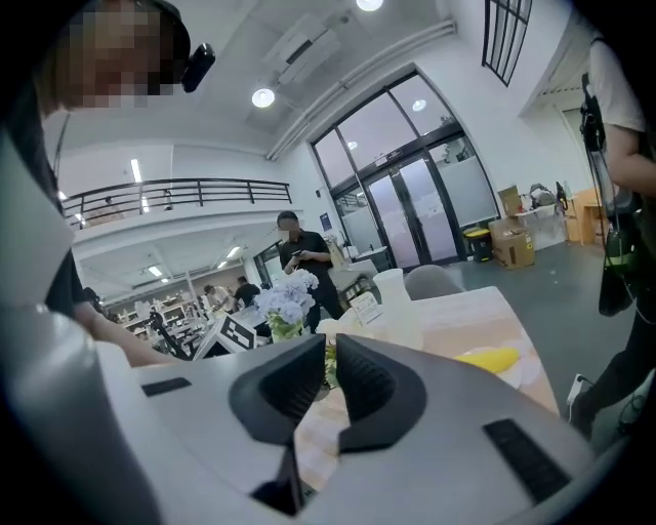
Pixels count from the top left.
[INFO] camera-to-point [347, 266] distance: 373 centimetres
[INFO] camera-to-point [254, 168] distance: 404 centimetres
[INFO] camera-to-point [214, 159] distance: 316 centimetres
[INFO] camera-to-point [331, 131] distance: 381 centimetres
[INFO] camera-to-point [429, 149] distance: 254 centimetres
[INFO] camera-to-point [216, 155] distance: 322 centimetres
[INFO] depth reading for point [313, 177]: 415 centimetres
